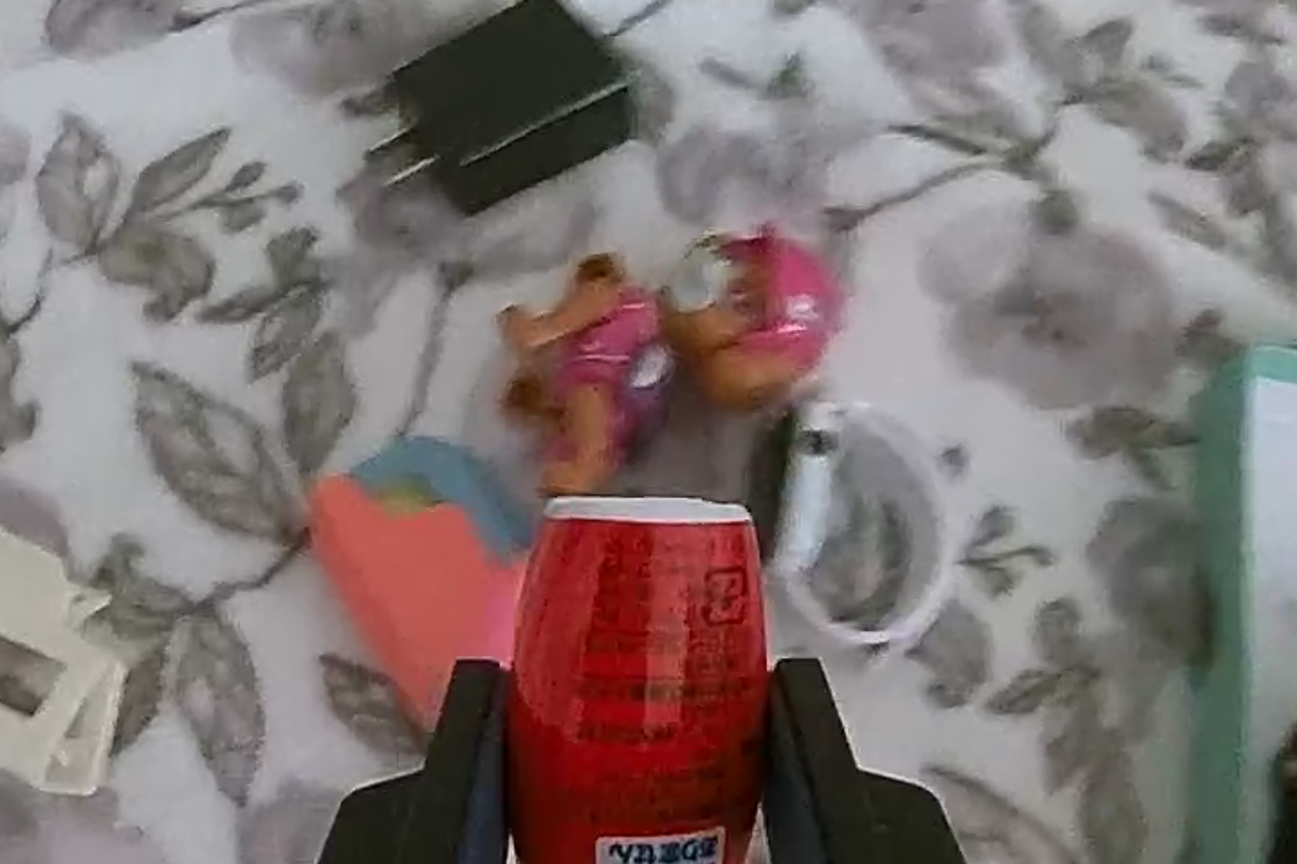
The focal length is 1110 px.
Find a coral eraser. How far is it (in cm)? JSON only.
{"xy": [415, 597], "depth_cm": 22.3}
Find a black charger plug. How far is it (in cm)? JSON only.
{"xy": [515, 101], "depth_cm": 27.0}
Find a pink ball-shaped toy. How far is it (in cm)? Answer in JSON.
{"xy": [767, 309], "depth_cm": 24.1}
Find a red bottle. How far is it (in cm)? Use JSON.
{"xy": [641, 724], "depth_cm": 10.3}
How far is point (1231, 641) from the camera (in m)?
0.230
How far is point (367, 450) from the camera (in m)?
0.257
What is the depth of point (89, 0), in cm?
31.0
